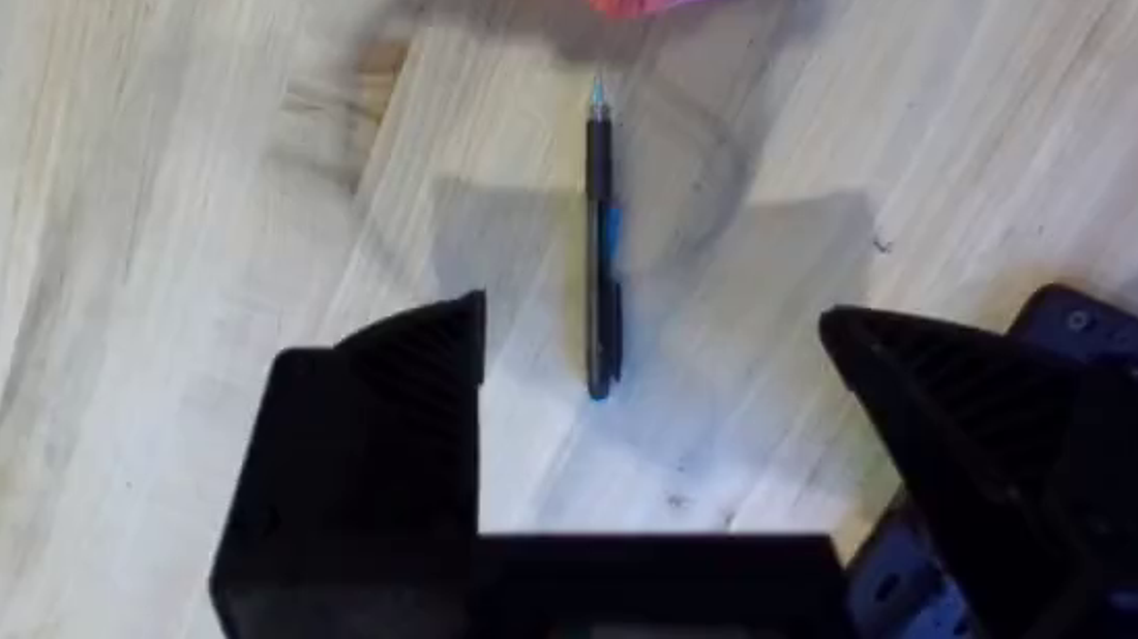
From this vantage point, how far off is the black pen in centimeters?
About 34.1 cm
